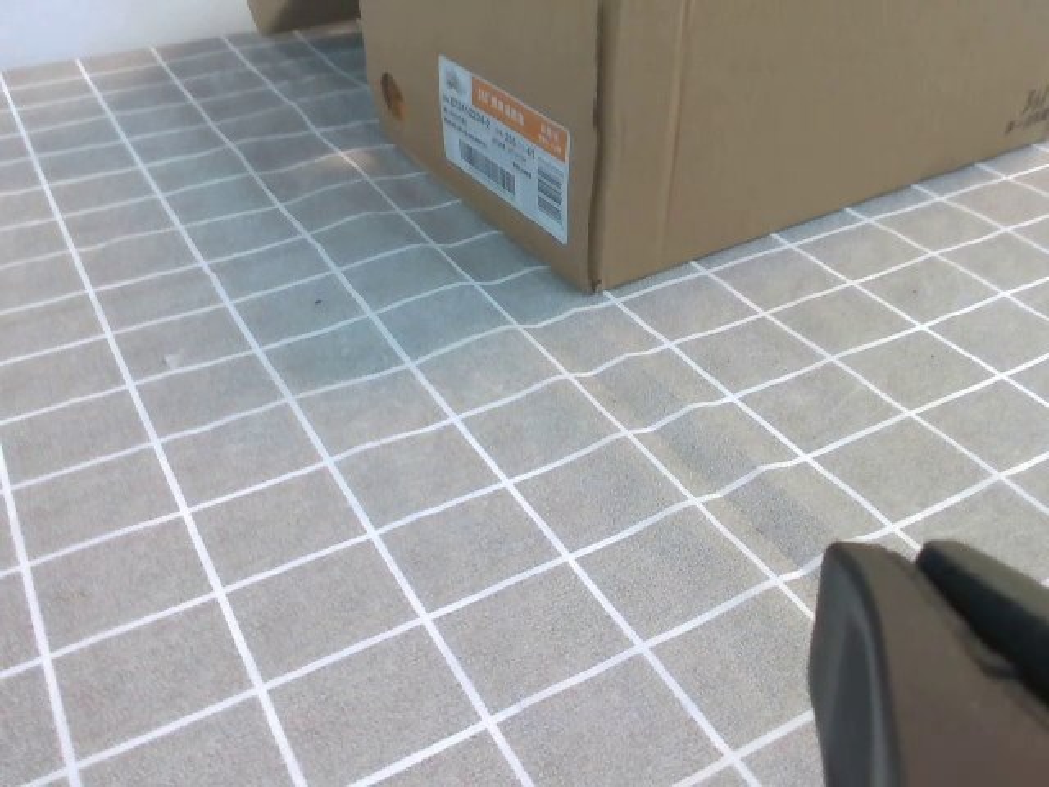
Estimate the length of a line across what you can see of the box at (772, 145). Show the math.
Actual size ≈ 33.3 cm
Opposite edges: (400, 145), (1023, 145)
Apparent size = 1023 - 400 = 623 px
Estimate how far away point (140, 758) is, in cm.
25.3
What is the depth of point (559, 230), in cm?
42.3
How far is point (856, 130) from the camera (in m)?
0.447
